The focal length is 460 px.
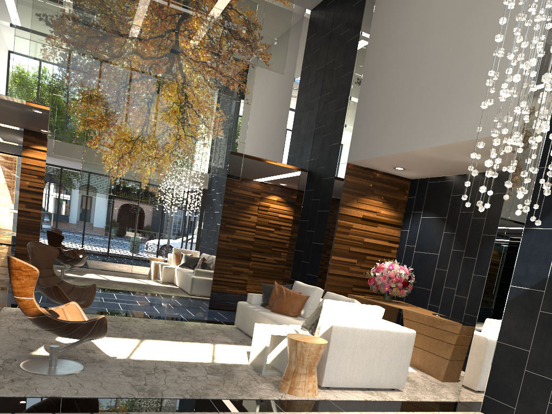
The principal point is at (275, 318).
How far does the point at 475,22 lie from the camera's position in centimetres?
520

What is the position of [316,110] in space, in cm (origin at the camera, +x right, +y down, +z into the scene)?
(73, -380, 848)

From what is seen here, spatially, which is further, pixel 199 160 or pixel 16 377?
pixel 199 160

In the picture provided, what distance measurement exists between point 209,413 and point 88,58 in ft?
17.3

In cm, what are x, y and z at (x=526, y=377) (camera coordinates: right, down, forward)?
(231, 54, 427)

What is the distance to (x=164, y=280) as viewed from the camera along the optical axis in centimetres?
803

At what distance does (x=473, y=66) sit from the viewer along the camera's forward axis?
5.17 meters

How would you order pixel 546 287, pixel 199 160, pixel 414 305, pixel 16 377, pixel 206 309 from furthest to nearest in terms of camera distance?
pixel 206 309 > pixel 414 305 > pixel 199 160 > pixel 546 287 > pixel 16 377

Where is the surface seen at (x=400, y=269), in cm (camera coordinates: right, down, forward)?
(192, -76, 713)

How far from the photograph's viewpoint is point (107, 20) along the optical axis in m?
6.13

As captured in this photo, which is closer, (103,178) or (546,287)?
(546,287)

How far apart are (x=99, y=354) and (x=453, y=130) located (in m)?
4.62

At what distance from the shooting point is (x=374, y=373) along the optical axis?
476 centimetres

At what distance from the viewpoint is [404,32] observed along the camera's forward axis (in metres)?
6.37

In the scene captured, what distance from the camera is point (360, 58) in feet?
24.0

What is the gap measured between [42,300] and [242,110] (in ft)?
13.5

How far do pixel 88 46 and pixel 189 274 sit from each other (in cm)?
360

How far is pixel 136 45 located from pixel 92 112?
1.09 m

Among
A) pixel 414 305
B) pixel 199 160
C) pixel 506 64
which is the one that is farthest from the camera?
pixel 414 305

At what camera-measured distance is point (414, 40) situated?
6.14 metres

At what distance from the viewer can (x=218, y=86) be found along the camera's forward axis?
22.4ft

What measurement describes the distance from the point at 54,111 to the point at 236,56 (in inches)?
106

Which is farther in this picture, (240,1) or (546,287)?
(240,1)
